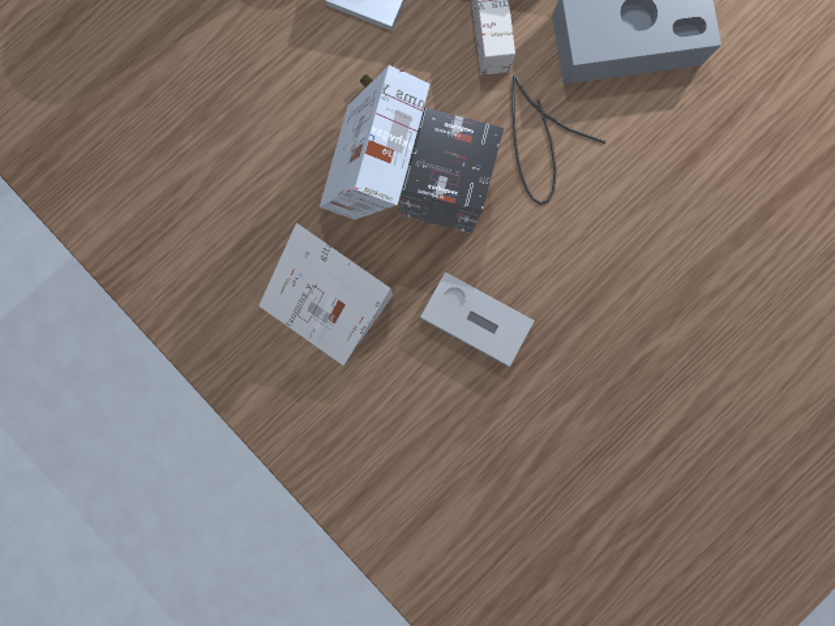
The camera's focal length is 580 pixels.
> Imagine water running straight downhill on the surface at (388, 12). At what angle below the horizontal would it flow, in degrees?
1°
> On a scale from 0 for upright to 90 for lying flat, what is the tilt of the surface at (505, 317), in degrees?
90°
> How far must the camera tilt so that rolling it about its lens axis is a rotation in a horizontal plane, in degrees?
4°
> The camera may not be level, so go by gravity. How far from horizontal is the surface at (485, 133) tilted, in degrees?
0°
